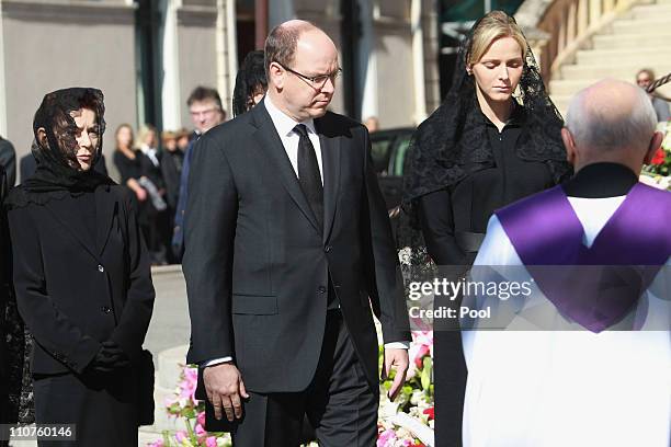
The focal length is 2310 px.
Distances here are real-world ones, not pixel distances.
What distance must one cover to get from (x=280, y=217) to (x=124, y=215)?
136cm

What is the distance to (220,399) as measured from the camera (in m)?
7.28

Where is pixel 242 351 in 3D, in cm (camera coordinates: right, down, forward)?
(-30, 41, 737)

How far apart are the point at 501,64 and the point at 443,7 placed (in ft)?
113

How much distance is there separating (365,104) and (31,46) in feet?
36.8

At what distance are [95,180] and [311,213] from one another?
1.41m

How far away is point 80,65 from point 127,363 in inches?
864

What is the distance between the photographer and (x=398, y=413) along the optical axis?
10420 mm

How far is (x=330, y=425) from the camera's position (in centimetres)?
744

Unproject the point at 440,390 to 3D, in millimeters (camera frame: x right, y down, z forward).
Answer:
(373, 595, 8228)

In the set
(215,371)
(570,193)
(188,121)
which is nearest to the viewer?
(570,193)

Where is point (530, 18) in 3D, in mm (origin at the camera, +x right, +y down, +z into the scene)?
(2434, -2571, 28929)

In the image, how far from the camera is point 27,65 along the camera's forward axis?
28841mm

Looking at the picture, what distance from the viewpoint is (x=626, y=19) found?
30.1 meters

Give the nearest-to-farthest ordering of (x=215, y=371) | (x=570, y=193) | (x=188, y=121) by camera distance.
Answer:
1. (x=570, y=193)
2. (x=215, y=371)
3. (x=188, y=121)

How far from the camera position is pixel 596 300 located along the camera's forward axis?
5.38 meters

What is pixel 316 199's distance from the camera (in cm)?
744

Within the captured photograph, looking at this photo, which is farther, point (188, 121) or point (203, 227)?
point (188, 121)

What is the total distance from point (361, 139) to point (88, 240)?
1.24 meters

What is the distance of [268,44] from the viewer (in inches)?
295

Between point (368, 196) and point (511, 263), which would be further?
point (368, 196)

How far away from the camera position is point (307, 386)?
7.32 meters

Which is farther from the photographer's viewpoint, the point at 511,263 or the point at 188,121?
the point at 188,121
